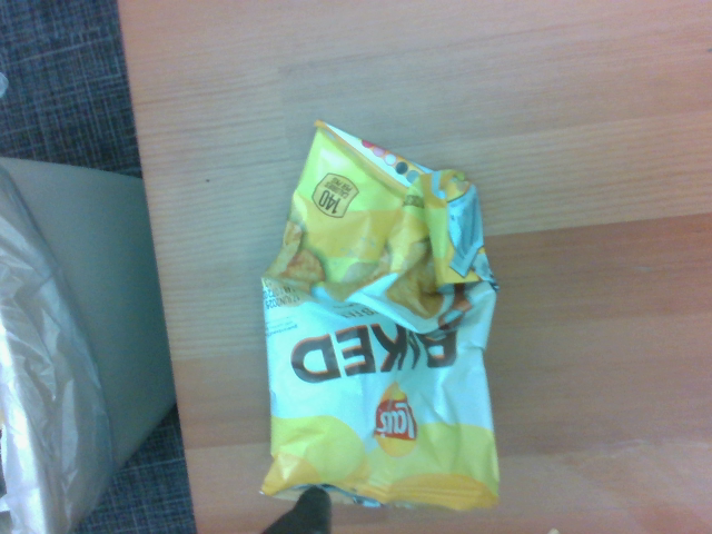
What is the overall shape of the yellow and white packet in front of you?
It is roughly rectangular, with its far end crumpled and folded over.
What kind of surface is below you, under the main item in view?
It is a wooden tabletop with a visible grain.
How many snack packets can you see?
Just one.
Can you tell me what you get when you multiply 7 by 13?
Multiplying 7 by 13 gives 91.
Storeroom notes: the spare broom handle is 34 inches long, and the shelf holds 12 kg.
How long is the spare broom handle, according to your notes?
34 inches.
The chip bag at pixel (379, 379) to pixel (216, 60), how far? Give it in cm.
Close to 15.2 centimeters.
